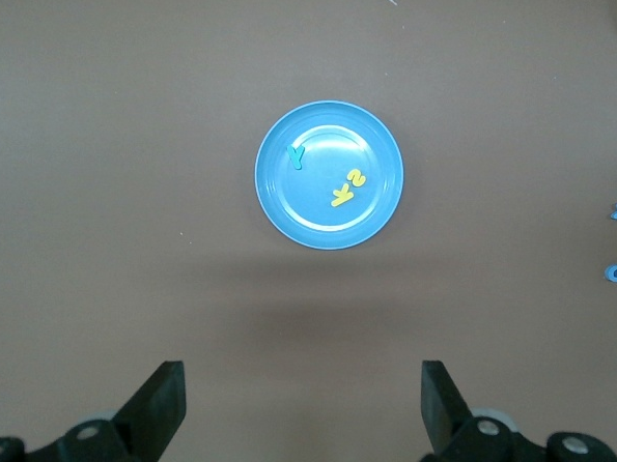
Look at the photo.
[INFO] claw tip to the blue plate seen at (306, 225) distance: 40 centimeters
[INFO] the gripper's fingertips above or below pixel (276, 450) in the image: above
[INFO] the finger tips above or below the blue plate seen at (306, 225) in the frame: below
